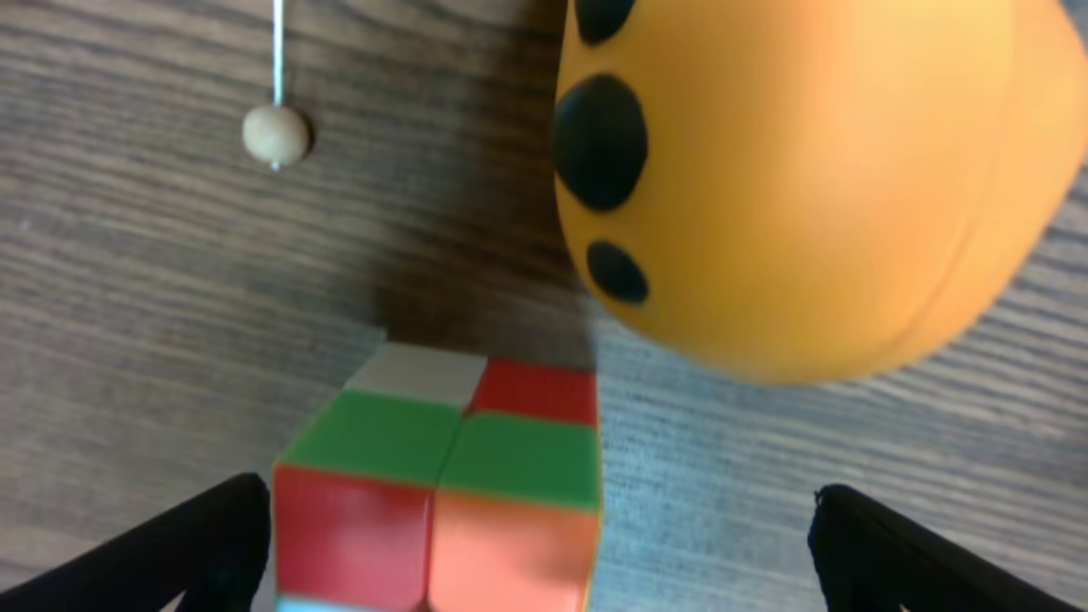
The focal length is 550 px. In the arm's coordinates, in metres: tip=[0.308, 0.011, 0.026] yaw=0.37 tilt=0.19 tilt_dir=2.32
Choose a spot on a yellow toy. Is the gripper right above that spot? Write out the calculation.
Yellow toy: pixel (818, 150)
Where the gripper would land: (540, 503)
Gap right in the picture ≈ 0.027 m
Gap up in the picture ≈ 0.058 m
Picture right, in the arm's axes = (cos(yaw), sin(yaw)) = (cos(0.37), sin(0.37)) = (0.932, 0.362)
Picture up, in the arm's axes = (-sin(yaw), cos(yaw)) = (-0.362, 0.932)
Move = gap right * picture right + gap up * picture up = 0.027 * (0.932, 0.362) + 0.058 * (-0.362, 0.932) = (0.004, 0.064) m
New position = tip + move = (0.308, 0.011) + (0.004, 0.064) = (0.312, 0.075) m
Distance to move = sqrt(0.004^2 + 0.064^2) = 0.064 m
Lined up (within 0.02 m)? 0.064 >= 0.02, so no
